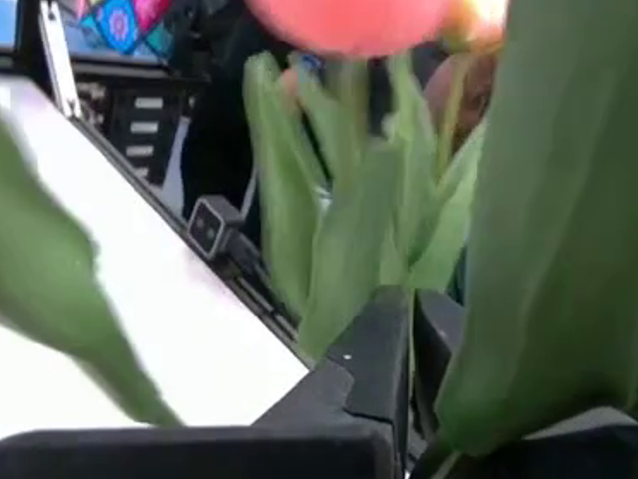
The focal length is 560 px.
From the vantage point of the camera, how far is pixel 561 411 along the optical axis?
0.059 metres

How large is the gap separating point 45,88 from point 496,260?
815 mm

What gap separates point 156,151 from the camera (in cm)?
95.2

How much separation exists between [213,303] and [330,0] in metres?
0.363

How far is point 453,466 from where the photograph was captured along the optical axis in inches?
2.93

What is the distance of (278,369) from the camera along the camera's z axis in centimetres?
45.5

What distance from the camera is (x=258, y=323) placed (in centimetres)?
49.7

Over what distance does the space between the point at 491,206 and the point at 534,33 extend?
0.019 m

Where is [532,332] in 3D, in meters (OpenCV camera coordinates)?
(0.024, 0.011, 0.062)

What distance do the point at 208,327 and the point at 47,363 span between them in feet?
0.406

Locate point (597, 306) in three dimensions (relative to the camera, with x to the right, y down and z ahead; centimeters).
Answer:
(3.1, 0.7, 5.9)

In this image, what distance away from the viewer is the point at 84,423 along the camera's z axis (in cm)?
36.2

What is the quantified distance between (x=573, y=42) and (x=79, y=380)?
401mm

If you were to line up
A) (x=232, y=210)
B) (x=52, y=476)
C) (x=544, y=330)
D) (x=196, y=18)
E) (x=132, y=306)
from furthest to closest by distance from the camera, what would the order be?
(x=196, y=18) → (x=232, y=210) → (x=132, y=306) → (x=544, y=330) → (x=52, y=476)

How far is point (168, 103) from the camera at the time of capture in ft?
3.003

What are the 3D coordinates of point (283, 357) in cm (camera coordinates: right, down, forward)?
(-2.8, 9.8, 47.0)

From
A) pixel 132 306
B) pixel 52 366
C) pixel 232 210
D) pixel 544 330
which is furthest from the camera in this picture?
pixel 232 210

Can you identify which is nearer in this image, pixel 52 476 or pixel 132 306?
pixel 52 476

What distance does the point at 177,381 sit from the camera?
0.412 m

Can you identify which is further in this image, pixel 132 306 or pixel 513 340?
pixel 132 306

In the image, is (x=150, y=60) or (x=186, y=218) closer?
(x=186, y=218)

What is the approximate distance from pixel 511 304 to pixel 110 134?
907 millimetres

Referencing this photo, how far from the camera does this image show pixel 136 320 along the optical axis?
45.1 cm
